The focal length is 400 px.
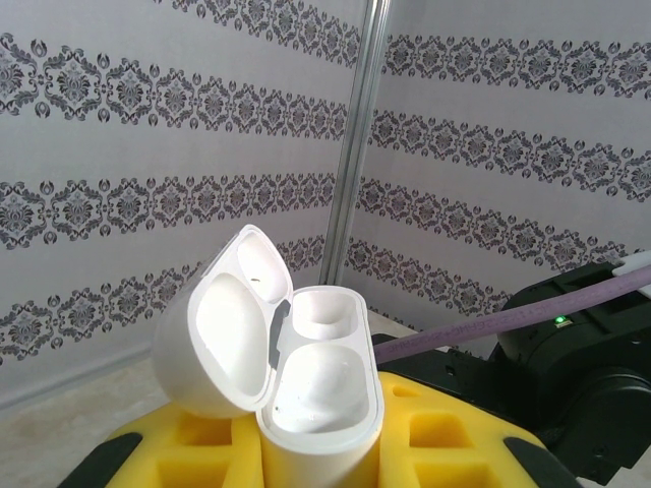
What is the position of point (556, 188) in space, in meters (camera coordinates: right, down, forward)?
(0.373, -0.092, 0.621)

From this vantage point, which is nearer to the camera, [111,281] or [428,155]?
[111,281]

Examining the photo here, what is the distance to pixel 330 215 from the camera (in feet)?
2.812

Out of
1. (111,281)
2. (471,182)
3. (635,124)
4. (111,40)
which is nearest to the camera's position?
(111,40)

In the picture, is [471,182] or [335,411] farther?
[471,182]

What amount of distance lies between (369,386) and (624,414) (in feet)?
0.487

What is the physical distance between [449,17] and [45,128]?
2.070 feet

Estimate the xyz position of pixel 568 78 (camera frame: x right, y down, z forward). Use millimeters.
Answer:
(371, -251, 588)

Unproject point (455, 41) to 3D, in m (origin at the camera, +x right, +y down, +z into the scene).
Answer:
(0.232, -0.351, 0.676)

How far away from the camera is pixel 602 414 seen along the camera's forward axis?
16.0cm

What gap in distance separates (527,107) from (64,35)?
0.626 metres

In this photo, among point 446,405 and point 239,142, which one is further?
point 239,142

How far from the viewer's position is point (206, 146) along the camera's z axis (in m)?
0.559

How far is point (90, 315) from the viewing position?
1.628 ft

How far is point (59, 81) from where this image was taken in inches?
15.60

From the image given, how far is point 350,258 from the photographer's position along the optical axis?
0.881 metres

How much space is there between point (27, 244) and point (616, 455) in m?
0.508

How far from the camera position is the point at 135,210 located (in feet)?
1.651

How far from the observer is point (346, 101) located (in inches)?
30.62

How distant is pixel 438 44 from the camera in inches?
27.23

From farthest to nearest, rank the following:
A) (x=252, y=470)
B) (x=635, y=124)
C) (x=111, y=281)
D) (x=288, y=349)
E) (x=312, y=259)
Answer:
(x=312, y=259)
(x=635, y=124)
(x=111, y=281)
(x=288, y=349)
(x=252, y=470)

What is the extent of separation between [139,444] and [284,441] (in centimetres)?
2.3

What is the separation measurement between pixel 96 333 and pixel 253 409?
1.745 ft
